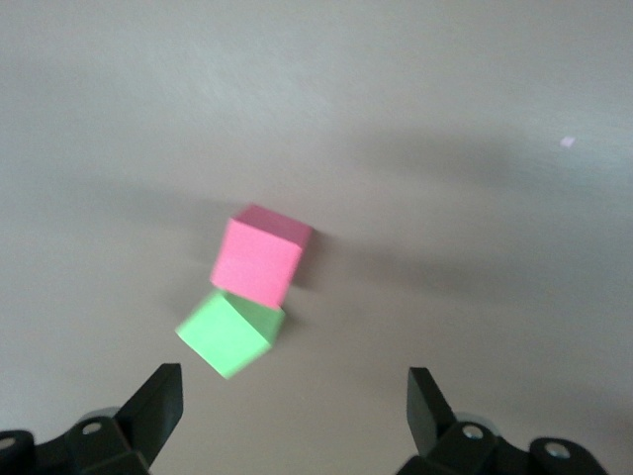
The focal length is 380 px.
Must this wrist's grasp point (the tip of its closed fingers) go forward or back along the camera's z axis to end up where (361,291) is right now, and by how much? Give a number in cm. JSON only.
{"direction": "forward", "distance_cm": 20.6}

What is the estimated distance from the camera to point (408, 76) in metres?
0.308

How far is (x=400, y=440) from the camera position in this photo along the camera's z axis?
417 millimetres

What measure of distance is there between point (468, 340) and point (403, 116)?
0.221 m

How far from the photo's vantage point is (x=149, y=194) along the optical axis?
1.197 ft

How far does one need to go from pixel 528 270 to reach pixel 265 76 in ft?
0.943

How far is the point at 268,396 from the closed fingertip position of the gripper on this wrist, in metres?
0.281

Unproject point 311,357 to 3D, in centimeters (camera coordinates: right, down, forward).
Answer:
(-0.9, 12.1, 39.9)

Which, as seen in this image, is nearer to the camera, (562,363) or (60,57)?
(60,57)

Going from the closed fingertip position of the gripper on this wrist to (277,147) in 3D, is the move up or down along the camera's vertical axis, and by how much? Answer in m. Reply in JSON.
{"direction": "up", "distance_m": 0.145}

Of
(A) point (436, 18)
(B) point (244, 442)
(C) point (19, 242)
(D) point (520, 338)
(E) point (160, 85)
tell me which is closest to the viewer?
(A) point (436, 18)

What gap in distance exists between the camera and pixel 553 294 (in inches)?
13.70

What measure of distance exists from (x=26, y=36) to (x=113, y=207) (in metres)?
0.161

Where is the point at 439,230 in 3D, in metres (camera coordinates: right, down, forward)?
(0.107, -0.010, 0.342)

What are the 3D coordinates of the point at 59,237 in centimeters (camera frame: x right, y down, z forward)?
(-26.7, -0.5, 39.0)

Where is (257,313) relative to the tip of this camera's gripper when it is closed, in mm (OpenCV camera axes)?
(-46, 3, 185)

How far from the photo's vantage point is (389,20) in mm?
298

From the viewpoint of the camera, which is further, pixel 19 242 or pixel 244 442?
pixel 244 442

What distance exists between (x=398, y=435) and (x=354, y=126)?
32.7cm

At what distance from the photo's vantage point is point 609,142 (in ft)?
1.001

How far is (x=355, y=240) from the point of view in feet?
1.166

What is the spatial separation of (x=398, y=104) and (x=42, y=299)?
16.59 inches

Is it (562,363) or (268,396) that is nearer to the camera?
(562,363)

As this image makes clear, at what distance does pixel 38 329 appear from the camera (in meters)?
0.429

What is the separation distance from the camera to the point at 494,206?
331mm

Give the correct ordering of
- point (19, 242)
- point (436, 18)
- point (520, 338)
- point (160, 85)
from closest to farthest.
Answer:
point (436, 18), point (160, 85), point (520, 338), point (19, 242)

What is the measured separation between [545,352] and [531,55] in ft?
0.873
